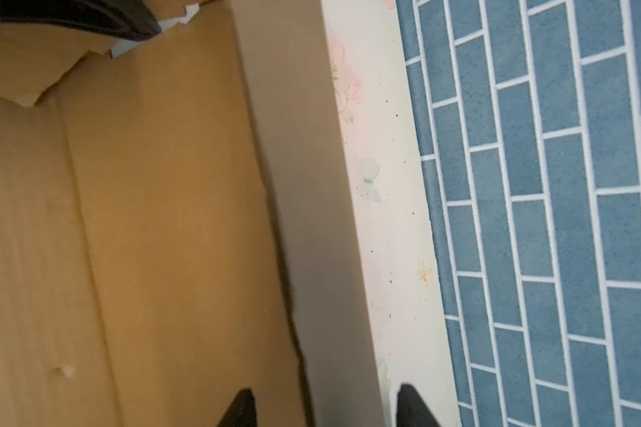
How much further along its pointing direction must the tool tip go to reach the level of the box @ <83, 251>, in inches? roughly 4.0 in
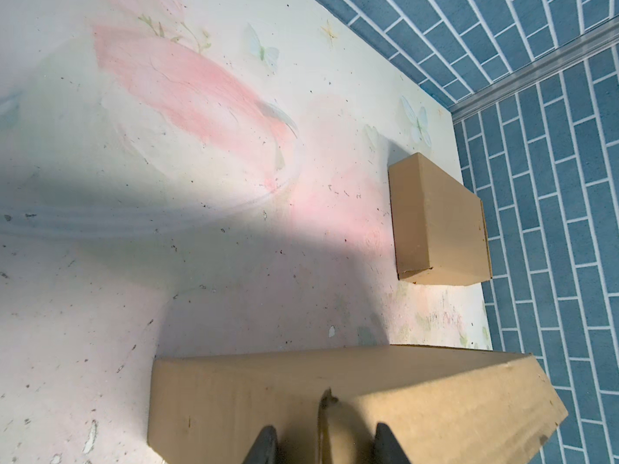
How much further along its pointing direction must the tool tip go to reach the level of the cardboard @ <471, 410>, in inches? roughly 1.5 in
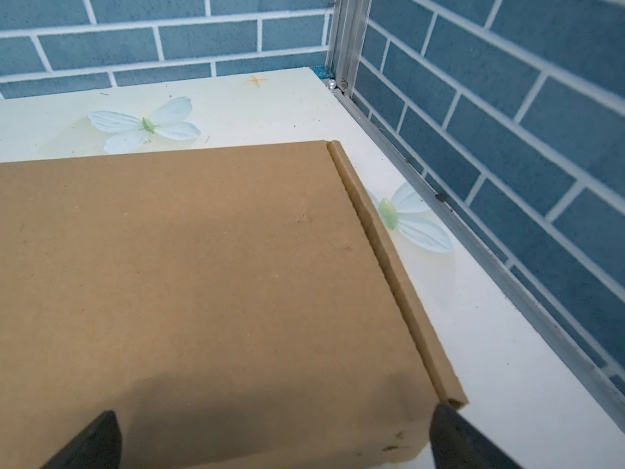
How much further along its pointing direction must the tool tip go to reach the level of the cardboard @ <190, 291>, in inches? roughly 2.1 in
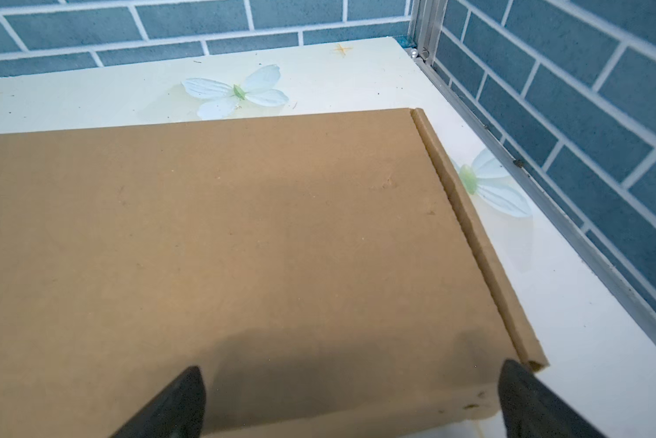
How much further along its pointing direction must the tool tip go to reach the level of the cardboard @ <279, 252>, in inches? roughly 2.1 in
